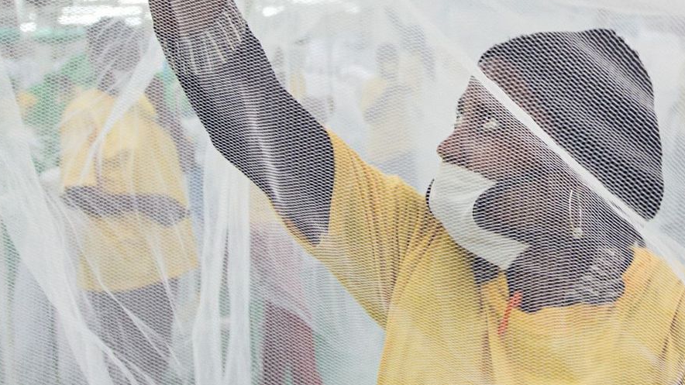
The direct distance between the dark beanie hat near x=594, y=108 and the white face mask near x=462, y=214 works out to 18 cm.
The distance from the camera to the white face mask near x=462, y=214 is 140 cm.
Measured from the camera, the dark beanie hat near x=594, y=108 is 141 cm away.
